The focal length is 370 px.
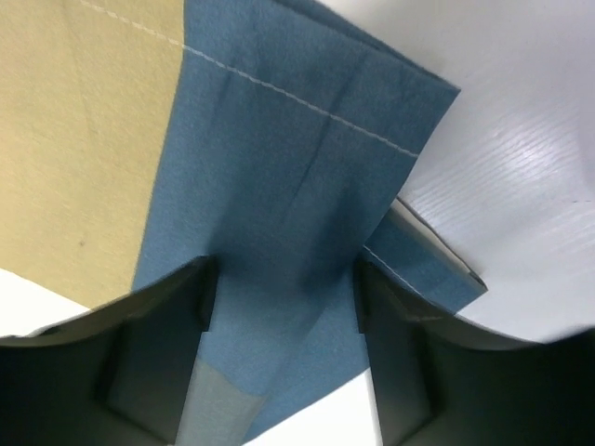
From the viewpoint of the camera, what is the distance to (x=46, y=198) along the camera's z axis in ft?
0.52

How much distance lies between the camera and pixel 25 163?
0.15 metres

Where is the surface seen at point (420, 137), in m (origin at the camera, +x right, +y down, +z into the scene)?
(0.040, -0.029, 0.118)

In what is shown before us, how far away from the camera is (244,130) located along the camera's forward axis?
123 millimetres

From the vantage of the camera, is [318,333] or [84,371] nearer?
[84,371]

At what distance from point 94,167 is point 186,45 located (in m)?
0.06

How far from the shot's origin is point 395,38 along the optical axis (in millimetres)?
114

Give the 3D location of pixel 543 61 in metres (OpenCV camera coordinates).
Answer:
(0.077, -0.051, 0.113)

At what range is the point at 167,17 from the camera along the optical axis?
11.2cm

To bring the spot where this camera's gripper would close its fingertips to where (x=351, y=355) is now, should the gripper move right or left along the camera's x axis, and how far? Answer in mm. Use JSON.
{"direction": "right", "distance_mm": 32}

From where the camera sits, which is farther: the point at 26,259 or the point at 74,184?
the point at 26,259

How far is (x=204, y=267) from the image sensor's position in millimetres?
139

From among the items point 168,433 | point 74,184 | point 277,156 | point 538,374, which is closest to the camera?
point 538,374

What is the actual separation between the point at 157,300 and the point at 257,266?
0.06 m

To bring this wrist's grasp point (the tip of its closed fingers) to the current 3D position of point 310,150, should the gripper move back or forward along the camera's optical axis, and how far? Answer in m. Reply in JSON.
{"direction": "back", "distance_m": 0.027}

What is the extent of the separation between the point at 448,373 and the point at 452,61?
98 millimetres

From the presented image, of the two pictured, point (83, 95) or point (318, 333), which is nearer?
point (83, 95)

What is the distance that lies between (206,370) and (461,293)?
0.13 metres

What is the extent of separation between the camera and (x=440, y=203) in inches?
5.45

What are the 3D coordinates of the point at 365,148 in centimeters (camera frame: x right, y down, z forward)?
(2.3, -2.6, 12.0)

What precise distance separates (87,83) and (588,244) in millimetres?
197

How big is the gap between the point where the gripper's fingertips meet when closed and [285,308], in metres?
0.02

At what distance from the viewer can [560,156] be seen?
0.412 ft

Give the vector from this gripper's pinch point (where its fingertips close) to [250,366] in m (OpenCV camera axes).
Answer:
(-0.017, 0.052, 0.028)

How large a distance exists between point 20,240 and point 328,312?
0.15 meters

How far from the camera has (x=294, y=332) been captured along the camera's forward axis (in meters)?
0.16

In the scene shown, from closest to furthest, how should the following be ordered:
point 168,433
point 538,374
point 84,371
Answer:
point 538,374, point 84,371, point 168,433
